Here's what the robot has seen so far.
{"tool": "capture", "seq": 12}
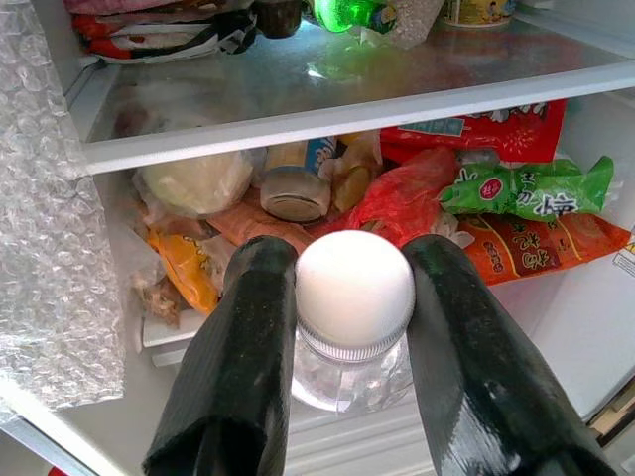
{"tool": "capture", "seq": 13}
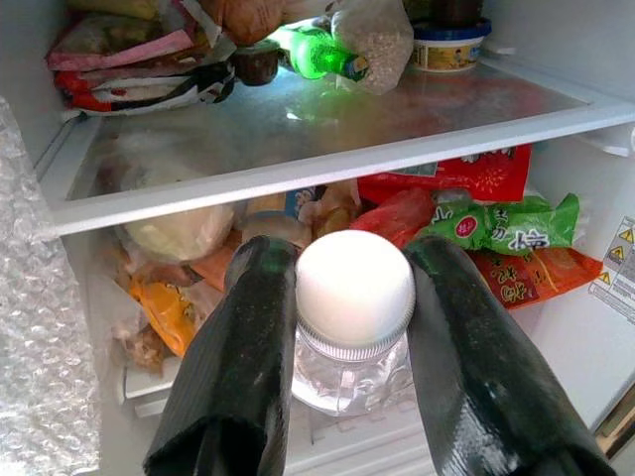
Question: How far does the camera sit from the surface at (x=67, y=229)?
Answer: That's 11.5 inches.

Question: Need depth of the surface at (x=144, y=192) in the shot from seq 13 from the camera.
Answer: Depth: 12.3 inches.

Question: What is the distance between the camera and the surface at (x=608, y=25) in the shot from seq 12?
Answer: Looks like 16.5 inches.

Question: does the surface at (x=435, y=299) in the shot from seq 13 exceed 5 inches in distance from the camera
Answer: no

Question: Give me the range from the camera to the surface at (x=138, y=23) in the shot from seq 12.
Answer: Estimated at 16.5 inches.

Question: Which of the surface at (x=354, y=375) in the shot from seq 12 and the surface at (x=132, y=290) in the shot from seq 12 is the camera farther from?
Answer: Farther: the surface at (x=132, y=290) in the shot from seq 12

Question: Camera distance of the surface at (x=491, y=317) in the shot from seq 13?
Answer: Its depth is about 2.6 inches.

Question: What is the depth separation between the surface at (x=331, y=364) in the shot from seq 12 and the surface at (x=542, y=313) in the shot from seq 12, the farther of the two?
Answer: Depth difference is 19.5 inches.

